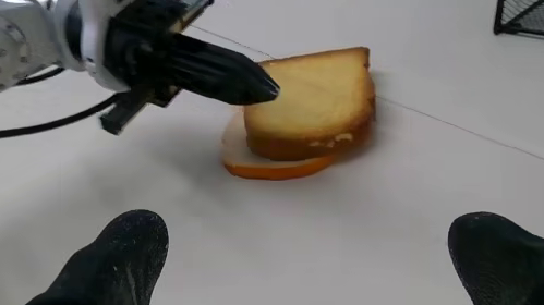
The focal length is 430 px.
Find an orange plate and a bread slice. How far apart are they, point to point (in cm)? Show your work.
Orange plate: at (264, 167), depth ≈ 32.8 cm
Bread slice: at (319, 97), depth ≈ 34.6 cm
Difference across the image ≈ 7.3 cm
Depth difference = 34.6 − 32.8 = 1.8 cm
Total distance = √(difference across the image² + depth difference²) = √(7.3² + 1.8²) = 7.5 cm
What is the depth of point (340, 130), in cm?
31.3
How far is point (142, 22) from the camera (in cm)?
25.1
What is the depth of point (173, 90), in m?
0.276
